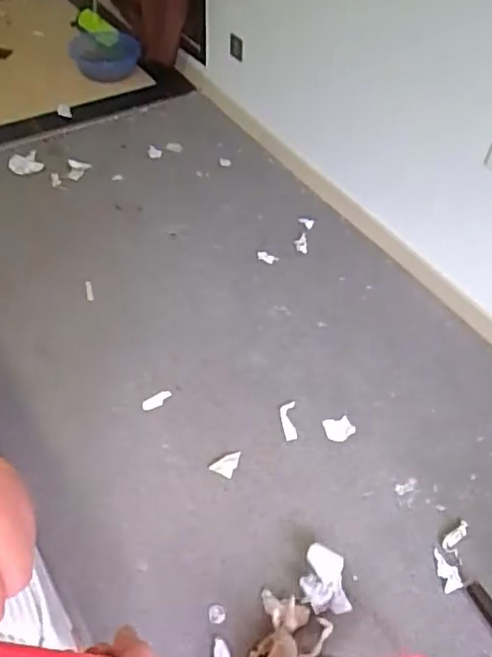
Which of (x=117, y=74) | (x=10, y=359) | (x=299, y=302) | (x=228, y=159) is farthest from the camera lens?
(x=117, y=74)

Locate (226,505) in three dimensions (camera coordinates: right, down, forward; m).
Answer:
(-0.046, 0.433, 1.428)

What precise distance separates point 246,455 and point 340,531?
0.981 ft

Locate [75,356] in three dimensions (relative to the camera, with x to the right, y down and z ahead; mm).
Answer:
(-500, 82, 1717)

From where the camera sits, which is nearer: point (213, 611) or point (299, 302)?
point (213, 611)

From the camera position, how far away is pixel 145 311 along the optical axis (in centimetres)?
178.0

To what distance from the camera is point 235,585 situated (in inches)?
51.08

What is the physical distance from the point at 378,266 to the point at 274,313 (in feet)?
1.433

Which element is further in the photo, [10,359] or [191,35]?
[191,35]

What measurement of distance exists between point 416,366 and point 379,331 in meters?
0.161

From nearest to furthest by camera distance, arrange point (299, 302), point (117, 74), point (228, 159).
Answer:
1. point (299, 302)
2. point (228, 159)
3. point (117, 74)

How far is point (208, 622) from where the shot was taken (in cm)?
126.1

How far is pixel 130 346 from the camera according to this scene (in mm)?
1722

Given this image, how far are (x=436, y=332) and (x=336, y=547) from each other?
778mm

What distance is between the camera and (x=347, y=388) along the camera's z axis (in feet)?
5.413

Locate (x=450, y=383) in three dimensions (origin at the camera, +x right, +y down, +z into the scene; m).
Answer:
(0.604, 0.162, 1.699)

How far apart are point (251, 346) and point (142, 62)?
1.389 m

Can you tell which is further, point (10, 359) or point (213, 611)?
point (10, 359)

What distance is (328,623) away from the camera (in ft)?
4.117

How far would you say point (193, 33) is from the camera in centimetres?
231.6

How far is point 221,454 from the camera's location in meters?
1.504

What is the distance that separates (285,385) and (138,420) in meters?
0.417

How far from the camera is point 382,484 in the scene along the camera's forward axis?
4.828 feet
